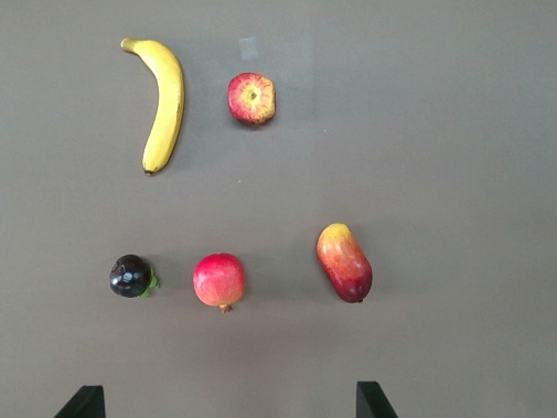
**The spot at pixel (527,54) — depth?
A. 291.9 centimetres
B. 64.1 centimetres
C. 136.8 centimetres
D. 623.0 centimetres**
B

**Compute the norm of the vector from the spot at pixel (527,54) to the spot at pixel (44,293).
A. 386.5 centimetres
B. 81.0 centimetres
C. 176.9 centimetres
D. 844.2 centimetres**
B

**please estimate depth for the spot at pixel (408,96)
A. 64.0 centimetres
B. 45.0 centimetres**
A

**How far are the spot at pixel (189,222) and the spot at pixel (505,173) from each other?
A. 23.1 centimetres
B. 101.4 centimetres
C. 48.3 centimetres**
C

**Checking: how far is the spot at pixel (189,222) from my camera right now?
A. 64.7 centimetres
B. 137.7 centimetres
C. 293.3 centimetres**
A

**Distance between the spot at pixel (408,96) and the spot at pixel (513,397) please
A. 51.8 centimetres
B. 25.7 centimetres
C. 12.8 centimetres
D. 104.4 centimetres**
A

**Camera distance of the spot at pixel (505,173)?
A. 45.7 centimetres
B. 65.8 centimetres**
B

